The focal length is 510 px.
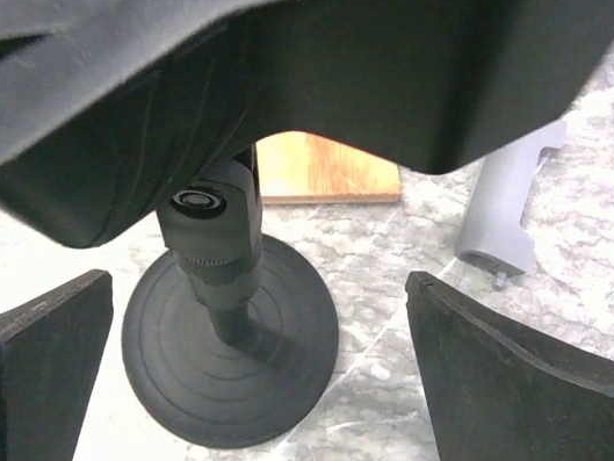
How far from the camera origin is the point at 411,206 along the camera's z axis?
0.988ft

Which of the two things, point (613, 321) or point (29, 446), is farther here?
point (613, 321)

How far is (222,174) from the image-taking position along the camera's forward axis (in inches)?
3.48

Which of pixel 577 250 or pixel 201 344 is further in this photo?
pixel 577 250

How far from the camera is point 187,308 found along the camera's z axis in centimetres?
26.3

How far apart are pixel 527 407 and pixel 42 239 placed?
0.262 m

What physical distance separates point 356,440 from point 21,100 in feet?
0.781

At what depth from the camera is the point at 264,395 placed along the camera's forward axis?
24.0 centimetres

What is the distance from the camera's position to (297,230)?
28.8cm

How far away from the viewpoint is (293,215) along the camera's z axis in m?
0.291

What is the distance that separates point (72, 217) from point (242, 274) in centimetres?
7.7

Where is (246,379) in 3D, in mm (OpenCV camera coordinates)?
(-29, 71, 242)

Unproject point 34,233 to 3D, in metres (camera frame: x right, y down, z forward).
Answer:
(-0.151, 0.002, 0.269)

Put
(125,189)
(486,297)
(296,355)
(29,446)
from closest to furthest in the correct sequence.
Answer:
(125,189)
(29,446)
(296,355)
(486,297)

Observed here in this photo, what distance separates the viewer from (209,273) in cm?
12.7

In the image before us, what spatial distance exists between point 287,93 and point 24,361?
75 millimetres

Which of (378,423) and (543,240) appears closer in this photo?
(378,423)

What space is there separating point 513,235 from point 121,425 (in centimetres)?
22.6

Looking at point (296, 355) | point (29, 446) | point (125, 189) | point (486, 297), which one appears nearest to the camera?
point (125, 189)

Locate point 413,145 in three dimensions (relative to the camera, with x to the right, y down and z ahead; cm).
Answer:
(1.5, -1.2, 7.1)

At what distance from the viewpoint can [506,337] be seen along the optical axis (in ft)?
0.311

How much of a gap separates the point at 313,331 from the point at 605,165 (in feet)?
0.718

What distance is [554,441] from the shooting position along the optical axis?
7.3 cm
